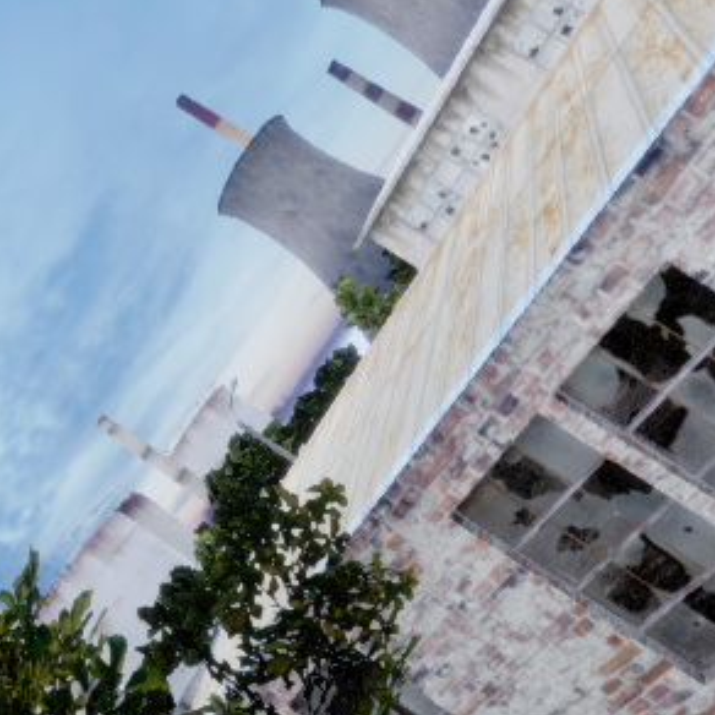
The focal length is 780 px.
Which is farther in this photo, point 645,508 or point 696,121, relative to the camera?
point 645,508

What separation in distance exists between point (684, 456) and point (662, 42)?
9234 millimetres

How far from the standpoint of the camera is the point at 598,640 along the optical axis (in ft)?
29.7

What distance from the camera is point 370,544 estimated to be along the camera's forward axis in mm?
9396

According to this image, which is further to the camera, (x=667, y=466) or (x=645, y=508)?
(x=645, y=508)

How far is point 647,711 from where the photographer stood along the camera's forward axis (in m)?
9.35

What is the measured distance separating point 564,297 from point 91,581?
78.5 meters

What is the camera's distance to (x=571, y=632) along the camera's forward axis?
9121 millimetres

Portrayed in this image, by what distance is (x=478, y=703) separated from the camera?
10139 mm

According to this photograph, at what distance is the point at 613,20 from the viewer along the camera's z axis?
9365mm

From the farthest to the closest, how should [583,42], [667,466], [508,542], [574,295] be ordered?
[583,42] > [508,542] > [667,466] > [574,295]

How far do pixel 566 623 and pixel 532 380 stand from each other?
9.93 feet

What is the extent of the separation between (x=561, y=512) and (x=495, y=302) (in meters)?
11.5

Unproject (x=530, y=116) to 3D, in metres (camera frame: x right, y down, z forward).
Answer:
(2.62, -3.69, 11.50)

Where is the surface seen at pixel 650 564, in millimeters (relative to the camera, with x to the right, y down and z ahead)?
(4779, 3244, 13585)

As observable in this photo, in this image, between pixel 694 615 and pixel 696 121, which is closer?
pixel 696 121

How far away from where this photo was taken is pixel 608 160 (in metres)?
6.81

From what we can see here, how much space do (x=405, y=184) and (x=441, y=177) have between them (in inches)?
400

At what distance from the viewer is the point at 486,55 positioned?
27.1 metres

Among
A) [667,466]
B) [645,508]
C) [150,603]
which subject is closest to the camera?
[667,466]

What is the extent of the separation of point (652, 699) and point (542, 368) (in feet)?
13.7

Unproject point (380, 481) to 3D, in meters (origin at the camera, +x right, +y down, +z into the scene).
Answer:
(0.26, 1.29, 8.99)

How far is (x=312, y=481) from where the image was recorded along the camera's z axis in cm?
1374
